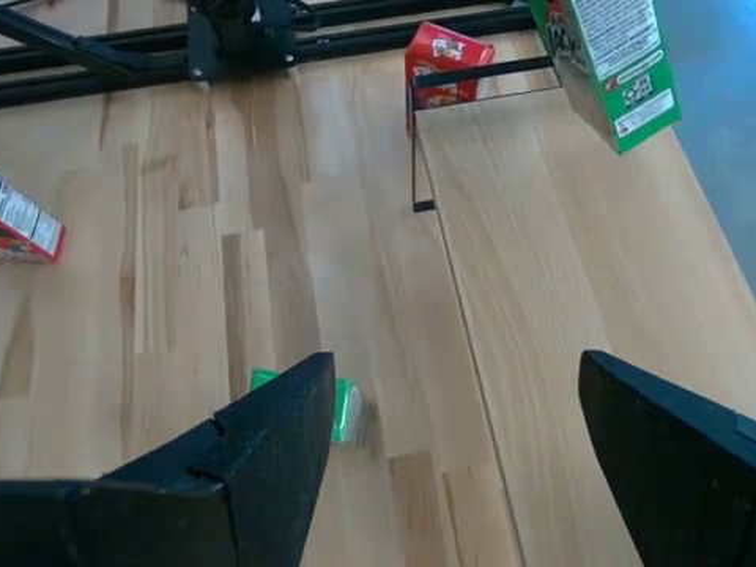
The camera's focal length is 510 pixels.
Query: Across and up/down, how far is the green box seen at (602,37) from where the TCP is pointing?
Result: Right by 9.2 cm, then up by 8.5 cm
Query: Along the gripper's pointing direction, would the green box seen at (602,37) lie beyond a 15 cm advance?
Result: Yes
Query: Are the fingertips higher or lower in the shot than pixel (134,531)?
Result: Higher
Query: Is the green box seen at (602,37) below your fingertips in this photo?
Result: No
